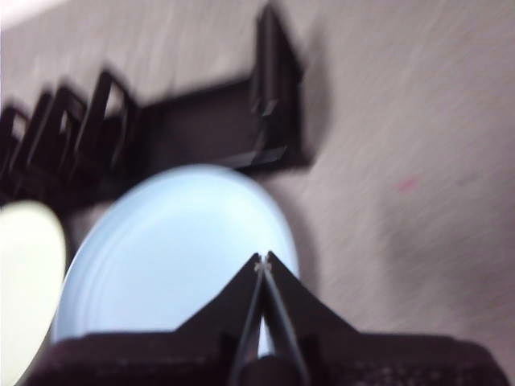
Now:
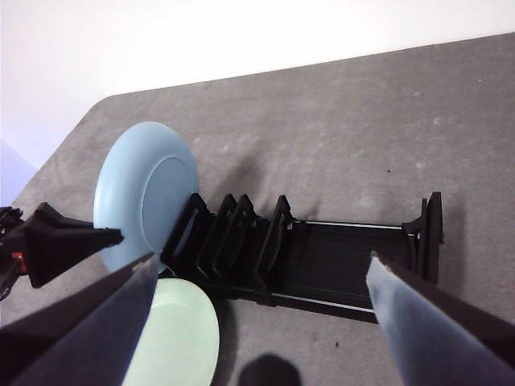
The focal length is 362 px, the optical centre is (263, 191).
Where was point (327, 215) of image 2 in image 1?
[183, 90]
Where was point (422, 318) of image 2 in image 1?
on the gripper
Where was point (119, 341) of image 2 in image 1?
on the gripper
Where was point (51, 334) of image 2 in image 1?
on the gripper
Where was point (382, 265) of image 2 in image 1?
on the gripper
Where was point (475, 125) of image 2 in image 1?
out of view
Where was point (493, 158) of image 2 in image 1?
out of view
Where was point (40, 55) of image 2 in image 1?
out of view
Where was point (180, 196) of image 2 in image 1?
out of view
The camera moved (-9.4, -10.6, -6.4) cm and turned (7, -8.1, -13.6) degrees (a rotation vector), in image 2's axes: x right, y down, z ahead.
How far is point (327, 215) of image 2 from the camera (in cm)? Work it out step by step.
Same point in image 1: (183, 90)
Lens distortion: small
Corrected for the turn = (183, 90) rotated by (-7, 8.1, 13.6) degrees = (256, 128)
Disparity in y = 128 - 215 = -87 px
Pixels from centre = 128 - 191 = -63 px
Depth = (focal length * move down - pixels from centre * move ahead) / disparity = (362 * (-10.6) - (-63) * (-6.4)) / (-87) = (-3837.2 - 403.2) / (-87) = -4240.4 / (-87) = 48.7 cm
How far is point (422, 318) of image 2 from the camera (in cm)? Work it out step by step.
Same point in image 1: it moves with the camera, so can't triangulate
Estimated depth ~ 9.6 cm
